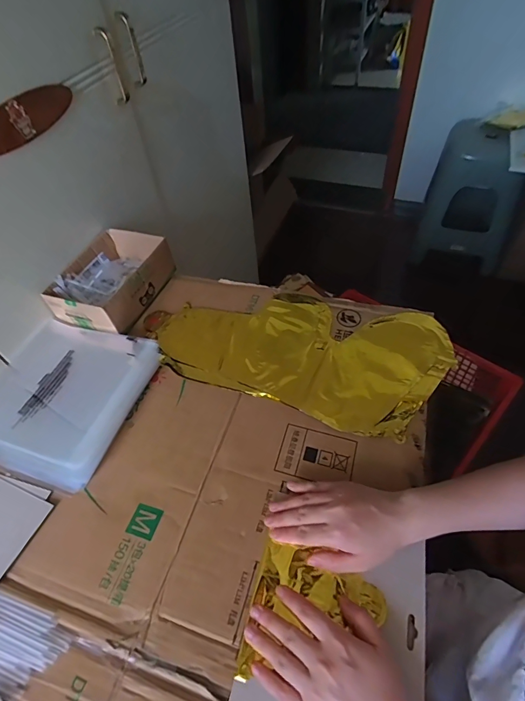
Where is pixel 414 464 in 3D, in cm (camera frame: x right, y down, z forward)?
(18.6, 14.0, 47.2)

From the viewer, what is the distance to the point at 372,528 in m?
0.387

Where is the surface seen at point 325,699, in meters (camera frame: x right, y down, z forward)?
(0.053, 0.289, 0.318)

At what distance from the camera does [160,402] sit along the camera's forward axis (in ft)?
1.780

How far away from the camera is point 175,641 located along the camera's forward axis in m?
0.371

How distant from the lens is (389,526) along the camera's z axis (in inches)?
15.36

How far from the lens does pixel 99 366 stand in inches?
22.41

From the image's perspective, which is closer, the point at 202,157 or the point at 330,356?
the point at 330,356

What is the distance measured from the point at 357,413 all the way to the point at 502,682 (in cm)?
28.1

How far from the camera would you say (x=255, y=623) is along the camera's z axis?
37.0 centimetres

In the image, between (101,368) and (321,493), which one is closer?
(321,493)

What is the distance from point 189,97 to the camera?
43.25 inches

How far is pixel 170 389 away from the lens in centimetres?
55.5

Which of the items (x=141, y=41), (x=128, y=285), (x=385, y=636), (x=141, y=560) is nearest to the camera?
(x=385, y=636)

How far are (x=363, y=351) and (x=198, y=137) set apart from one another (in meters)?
0.967

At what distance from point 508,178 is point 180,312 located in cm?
156.5

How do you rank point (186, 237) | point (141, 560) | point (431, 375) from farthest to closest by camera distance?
1. point (186, 237)
2. point (431, 375)
3. point (141, 560)

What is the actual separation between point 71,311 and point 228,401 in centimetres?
29.2

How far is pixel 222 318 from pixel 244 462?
0.247m

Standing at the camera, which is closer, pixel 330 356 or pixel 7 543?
pixel 7 543

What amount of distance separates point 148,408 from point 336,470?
26.8cm

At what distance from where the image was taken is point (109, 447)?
50.2 cm

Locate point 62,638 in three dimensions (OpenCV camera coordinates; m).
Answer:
(-0.196, 0.282, 0.377)
